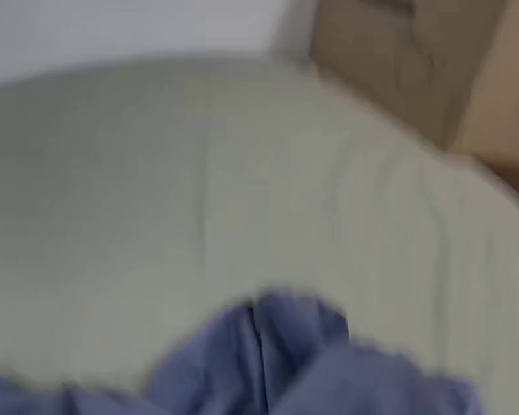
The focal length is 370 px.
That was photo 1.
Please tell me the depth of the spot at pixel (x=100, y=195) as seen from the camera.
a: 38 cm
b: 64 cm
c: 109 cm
a
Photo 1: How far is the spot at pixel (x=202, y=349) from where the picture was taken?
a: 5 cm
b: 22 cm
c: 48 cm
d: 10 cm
b
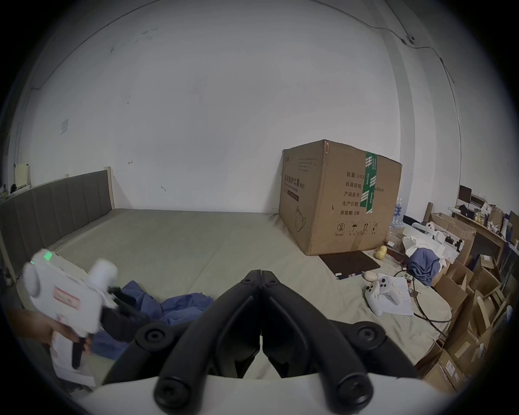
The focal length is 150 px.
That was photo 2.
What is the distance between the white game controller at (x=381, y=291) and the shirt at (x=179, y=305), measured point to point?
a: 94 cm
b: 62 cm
b
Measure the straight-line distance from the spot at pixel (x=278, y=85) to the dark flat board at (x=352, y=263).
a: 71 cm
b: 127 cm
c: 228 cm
b
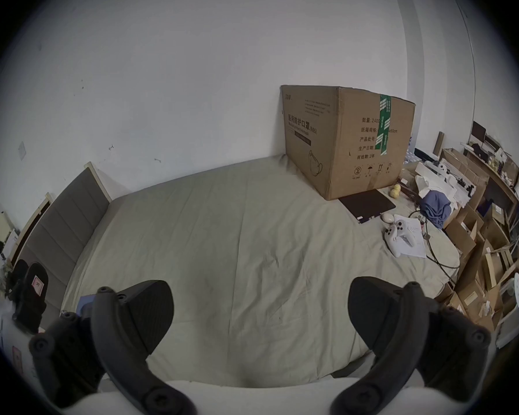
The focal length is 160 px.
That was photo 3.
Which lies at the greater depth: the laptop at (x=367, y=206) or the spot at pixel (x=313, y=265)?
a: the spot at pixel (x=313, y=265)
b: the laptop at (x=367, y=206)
b
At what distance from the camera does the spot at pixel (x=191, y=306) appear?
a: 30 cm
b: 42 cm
b
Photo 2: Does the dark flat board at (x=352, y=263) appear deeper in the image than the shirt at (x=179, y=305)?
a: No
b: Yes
b
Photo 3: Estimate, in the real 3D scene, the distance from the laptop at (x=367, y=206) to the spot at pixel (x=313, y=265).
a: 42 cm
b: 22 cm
a
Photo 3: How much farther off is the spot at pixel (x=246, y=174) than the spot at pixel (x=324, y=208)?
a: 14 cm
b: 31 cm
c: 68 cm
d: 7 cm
b
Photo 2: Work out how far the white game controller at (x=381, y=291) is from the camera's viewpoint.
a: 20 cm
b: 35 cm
b
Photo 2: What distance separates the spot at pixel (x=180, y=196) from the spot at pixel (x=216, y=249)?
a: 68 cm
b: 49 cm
a
